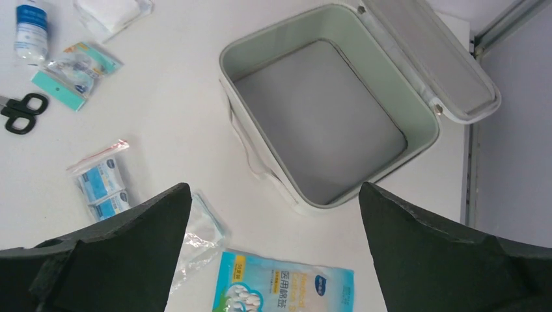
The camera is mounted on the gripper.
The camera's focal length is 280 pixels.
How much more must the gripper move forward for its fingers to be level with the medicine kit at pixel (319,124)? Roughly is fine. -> In the gripper's forward direction, the gap from the tips to the medicine kit at pixel (319,124) measures 222 mm.
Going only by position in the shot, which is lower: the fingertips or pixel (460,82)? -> In the shot, the fingertips appear lower than pixel (460,82).
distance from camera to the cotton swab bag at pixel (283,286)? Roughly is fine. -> Relative to the camera, the cotton swab bag at pixel (283,286) sits at a depth of 347 mm.
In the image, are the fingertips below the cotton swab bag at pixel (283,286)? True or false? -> False.
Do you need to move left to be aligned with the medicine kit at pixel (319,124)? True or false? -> False.
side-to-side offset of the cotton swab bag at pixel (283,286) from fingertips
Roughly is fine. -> The lateral shift required before the jaws line up with the cotton swab bag at pixel (283,286) is 8 mm right.
